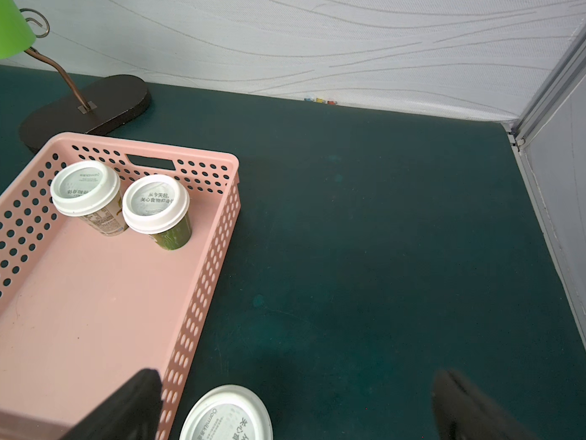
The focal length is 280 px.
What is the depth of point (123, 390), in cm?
8.1
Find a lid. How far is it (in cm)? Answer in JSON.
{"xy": [225, 437], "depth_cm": 21.6}
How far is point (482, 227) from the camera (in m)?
0.420
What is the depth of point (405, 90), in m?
0.526
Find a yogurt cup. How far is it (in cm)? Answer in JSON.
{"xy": [155, 197], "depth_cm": 34.1}
